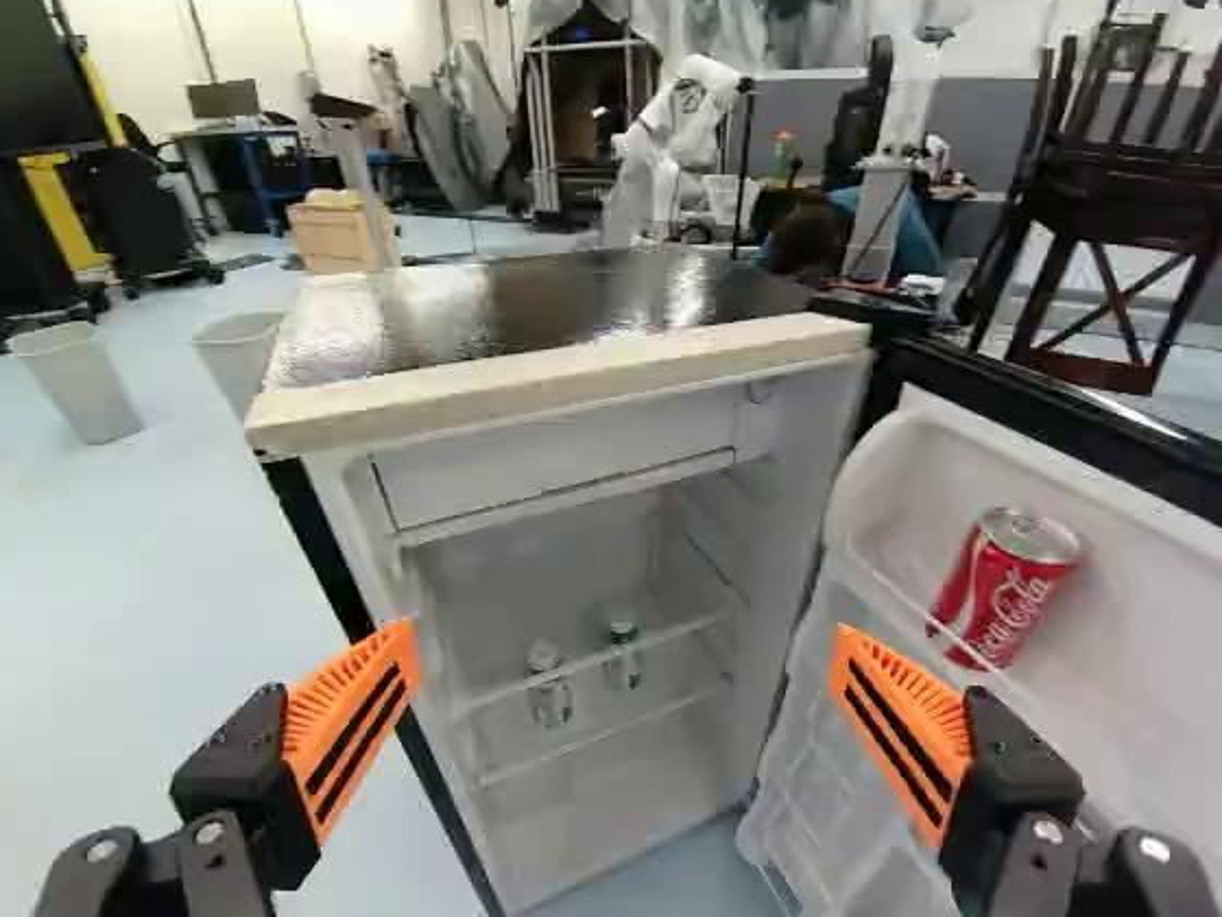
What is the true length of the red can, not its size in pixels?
I'd guess 109 mm.
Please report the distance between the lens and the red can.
The camera is 315 mm from the red can.
